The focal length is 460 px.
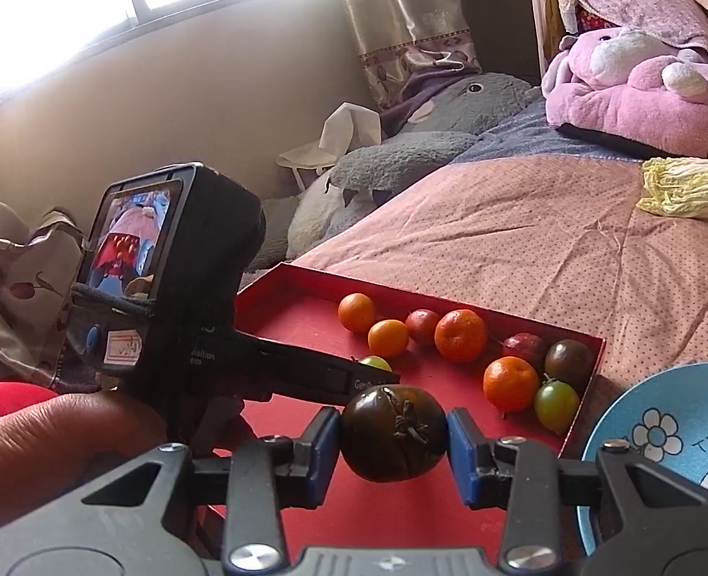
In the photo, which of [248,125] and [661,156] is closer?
[661,156]

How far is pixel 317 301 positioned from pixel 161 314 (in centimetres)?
33.2

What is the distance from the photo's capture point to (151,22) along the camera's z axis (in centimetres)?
109.4

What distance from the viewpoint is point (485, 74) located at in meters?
1.407

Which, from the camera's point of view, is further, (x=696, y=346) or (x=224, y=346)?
(x=696, y=346)

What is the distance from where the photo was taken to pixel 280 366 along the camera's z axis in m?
0.177

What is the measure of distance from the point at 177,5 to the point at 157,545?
4.952 ft

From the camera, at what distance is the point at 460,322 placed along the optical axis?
13.56 inches

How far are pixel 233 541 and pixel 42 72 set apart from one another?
4.390 ft

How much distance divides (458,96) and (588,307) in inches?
45.63

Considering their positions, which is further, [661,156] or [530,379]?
[661,156]

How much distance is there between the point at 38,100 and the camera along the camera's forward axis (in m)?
0.944

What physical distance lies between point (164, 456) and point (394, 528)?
213mm

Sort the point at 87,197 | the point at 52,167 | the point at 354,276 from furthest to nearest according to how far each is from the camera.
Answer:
the point at 87,197 > the point at 52,167 > the point at 354,276

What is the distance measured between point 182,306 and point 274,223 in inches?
43.75

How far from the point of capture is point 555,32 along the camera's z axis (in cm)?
118.2

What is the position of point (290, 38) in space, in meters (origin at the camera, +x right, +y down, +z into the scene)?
(-0.227, -0.837, 1.402)

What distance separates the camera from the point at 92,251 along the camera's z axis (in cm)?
18.4

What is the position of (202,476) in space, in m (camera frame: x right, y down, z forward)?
(-0.032, 0.038, 0.086)

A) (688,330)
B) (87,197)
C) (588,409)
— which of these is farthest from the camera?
(87,197)

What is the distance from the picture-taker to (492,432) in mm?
295

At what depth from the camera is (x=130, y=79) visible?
1105 millimetres

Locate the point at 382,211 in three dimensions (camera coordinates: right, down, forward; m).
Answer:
(0.038, -0.103, 0.619)
